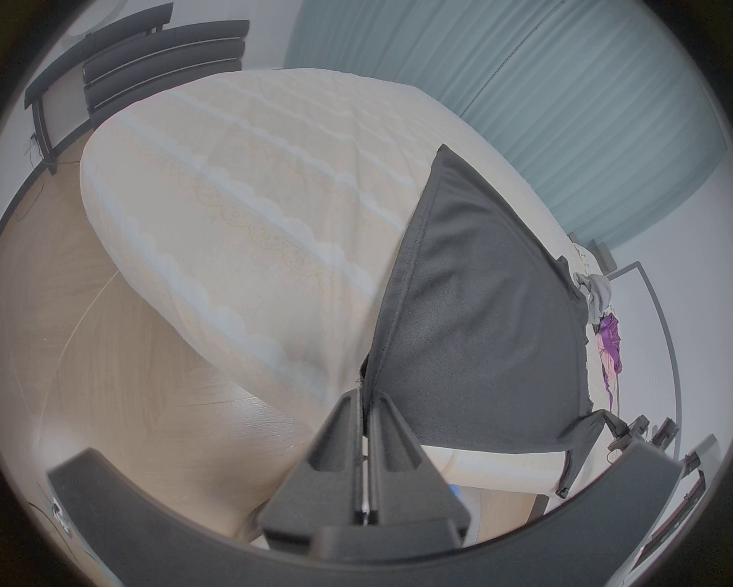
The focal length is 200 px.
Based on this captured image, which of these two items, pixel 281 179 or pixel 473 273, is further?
pixel 473 273

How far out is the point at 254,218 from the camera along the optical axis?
12.2 centimetres

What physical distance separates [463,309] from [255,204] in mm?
193

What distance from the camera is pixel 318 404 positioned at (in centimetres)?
11.0

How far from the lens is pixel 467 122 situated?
3.360 ft

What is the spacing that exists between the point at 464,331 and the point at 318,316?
0.411 feet

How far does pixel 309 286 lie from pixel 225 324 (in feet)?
0.185

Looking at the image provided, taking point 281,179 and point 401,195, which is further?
point 401,195

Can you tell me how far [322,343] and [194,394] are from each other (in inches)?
19.86

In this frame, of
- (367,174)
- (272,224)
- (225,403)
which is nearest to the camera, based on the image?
(272,224)

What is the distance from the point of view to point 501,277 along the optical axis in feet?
0.740

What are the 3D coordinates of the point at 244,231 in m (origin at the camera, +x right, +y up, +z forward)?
(-0.081, 0.042, 0.117)

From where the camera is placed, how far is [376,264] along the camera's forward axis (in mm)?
152

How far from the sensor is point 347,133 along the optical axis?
0.214 metres

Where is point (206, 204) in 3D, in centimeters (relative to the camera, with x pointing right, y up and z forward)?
(-11.4, 6.3, 11.0)

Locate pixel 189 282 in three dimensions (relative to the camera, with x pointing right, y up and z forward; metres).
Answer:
(-0.108, 0.007, 0.096)

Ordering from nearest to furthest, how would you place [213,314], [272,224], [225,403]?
[213,314] < [272,224] < [225,403]

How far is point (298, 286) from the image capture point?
120 millimetres

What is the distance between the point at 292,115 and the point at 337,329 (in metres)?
0.269

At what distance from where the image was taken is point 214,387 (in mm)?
383

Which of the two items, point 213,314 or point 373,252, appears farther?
point 373,252

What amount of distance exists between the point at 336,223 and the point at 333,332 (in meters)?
0.084

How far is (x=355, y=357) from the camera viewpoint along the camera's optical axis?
0.119 m
